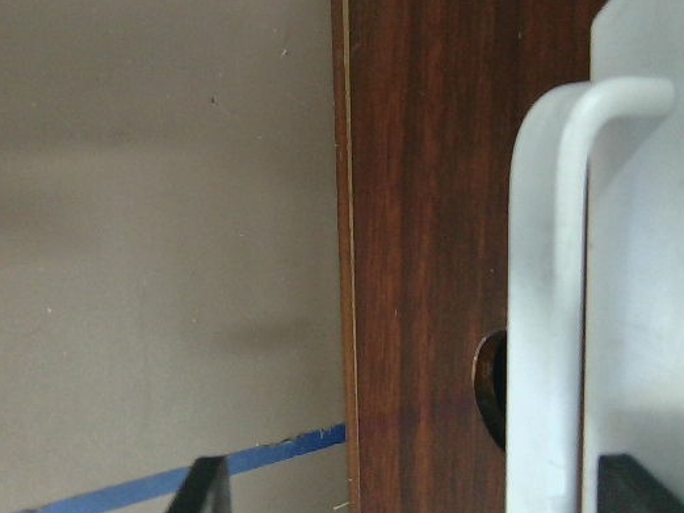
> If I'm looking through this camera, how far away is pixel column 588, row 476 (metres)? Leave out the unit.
0.138
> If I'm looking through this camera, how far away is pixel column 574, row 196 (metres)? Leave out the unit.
0.104
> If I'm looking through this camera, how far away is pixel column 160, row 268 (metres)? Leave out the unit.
0.241
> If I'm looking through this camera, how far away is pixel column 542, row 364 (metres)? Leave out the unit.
0.111
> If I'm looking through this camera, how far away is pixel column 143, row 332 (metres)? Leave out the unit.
0.242
